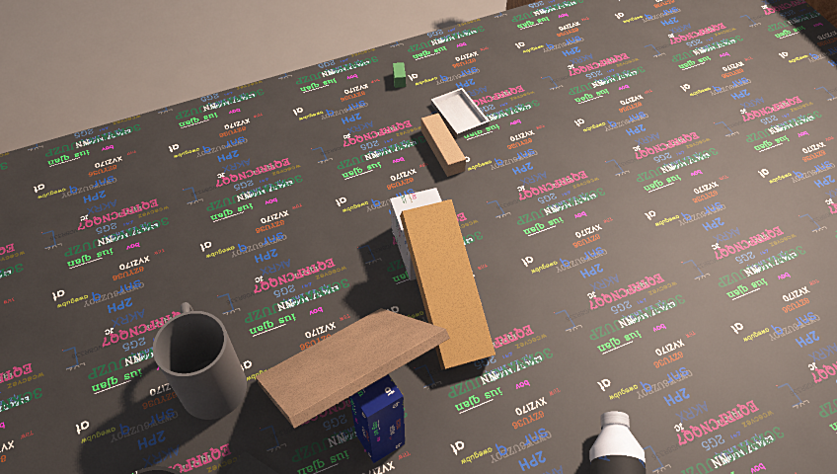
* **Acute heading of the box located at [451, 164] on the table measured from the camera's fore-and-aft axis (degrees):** 23
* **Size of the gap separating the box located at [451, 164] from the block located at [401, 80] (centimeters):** 9.3
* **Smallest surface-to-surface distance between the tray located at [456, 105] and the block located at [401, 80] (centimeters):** 5.3
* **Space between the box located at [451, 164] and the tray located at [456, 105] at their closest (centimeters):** 1.2
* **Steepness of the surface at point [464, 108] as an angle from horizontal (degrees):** 1
